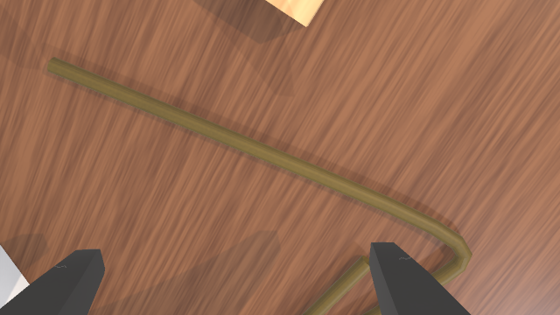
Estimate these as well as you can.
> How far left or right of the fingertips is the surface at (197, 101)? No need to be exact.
Left 13 millimeters.
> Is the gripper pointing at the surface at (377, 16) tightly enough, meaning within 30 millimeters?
No.
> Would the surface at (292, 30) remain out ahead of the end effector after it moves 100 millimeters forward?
No.
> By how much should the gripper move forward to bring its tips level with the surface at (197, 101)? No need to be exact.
42 millimeters.
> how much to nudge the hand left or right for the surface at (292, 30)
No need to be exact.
Right 15 millimeters.
